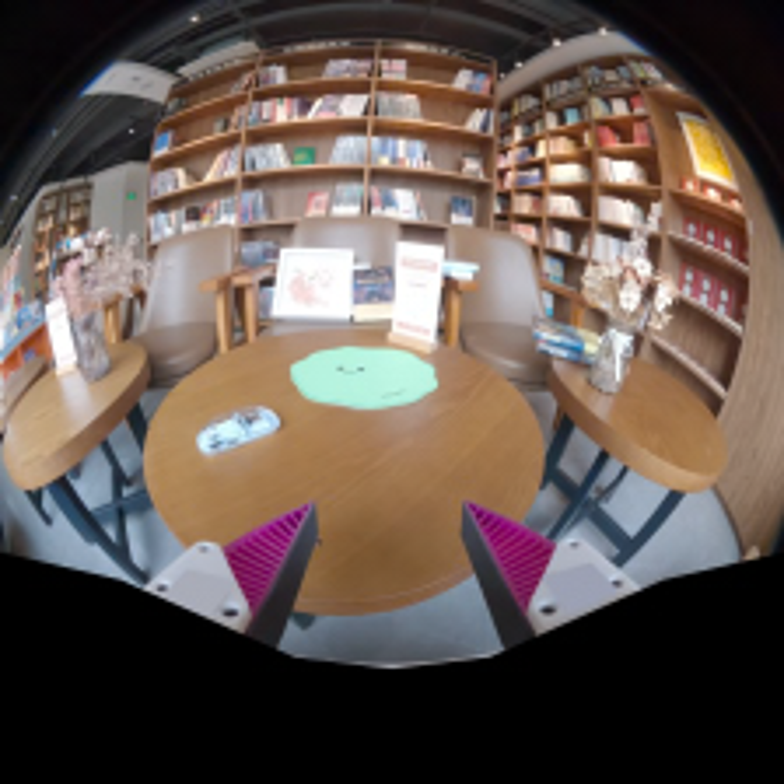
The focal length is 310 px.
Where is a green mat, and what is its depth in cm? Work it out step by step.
Position in the image: (365, 376)
Opposite edges: (292, 378), (435, 378)
Size in pixels = 435 - 292 = 143 px
Actual size ~ 24.5 cm
Depth = focal length * actual size / size in pixels = 310 * 24.5 / 143 = 53.1 cm
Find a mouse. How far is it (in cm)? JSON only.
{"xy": [239, 432], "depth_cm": 34.7}
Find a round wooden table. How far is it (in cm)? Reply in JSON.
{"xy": [351, 474], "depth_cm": 32.7}
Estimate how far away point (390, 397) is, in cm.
46.8
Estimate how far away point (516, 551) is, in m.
0.10
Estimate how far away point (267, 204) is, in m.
1.76
